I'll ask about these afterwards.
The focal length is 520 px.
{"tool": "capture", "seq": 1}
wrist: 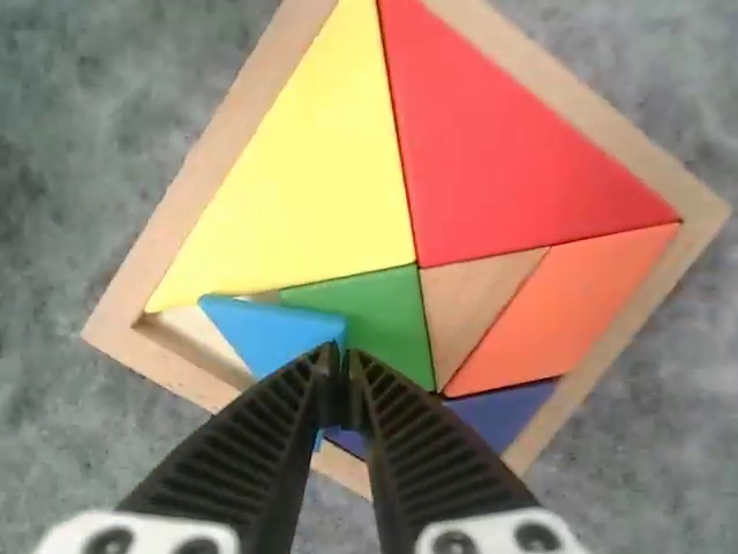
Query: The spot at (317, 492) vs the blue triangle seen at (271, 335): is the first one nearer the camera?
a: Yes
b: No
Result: b
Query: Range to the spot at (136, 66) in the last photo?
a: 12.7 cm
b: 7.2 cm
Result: a
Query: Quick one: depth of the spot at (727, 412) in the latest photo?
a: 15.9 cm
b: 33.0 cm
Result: a
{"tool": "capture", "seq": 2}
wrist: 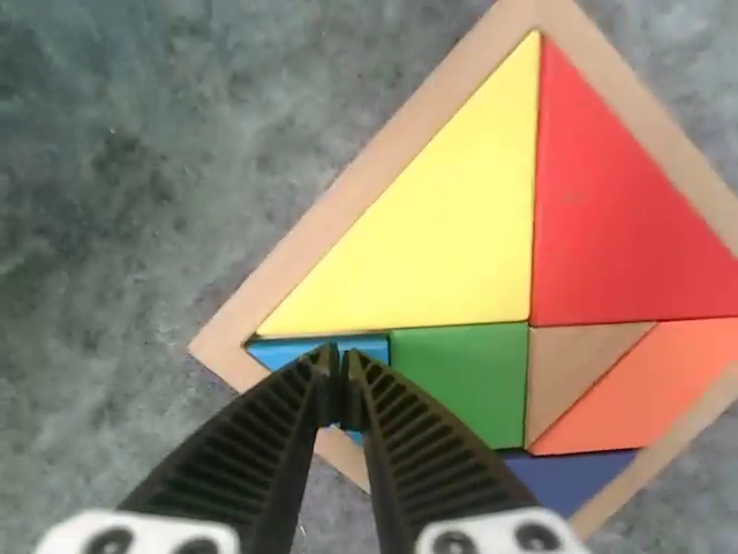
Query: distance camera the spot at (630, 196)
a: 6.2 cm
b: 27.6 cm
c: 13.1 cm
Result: c
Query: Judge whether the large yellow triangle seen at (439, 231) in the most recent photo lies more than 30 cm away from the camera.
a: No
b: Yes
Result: a
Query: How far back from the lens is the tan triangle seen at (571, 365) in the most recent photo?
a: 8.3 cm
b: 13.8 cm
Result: b
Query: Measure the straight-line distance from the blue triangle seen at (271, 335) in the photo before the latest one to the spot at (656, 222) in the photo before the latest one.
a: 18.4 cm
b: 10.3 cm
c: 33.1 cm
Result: b
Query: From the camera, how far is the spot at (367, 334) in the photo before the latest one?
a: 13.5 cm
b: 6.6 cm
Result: a
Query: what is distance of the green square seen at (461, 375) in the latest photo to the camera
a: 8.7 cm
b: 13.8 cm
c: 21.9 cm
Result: b
